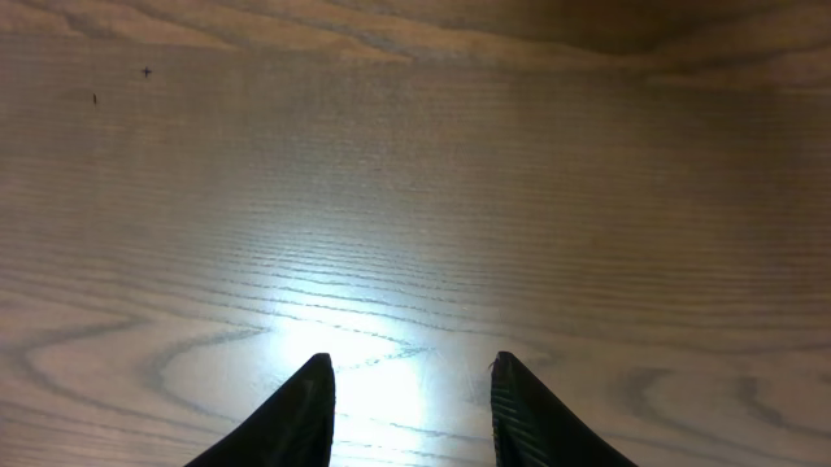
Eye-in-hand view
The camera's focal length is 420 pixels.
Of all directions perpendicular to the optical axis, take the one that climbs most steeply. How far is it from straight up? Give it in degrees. 79°
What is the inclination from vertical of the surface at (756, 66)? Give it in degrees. 90°
